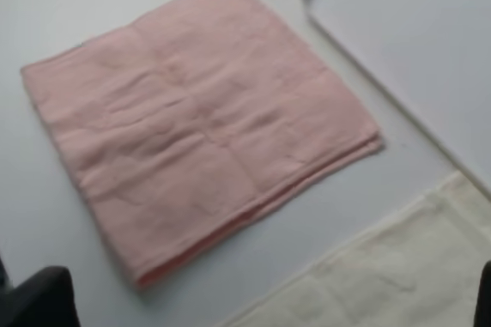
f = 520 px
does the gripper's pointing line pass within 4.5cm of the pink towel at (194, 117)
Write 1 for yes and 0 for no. 0
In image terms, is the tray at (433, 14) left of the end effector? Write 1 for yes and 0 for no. 0
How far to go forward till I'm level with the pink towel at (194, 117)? 333mm.
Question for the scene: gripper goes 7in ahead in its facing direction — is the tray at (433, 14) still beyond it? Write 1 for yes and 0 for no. 1
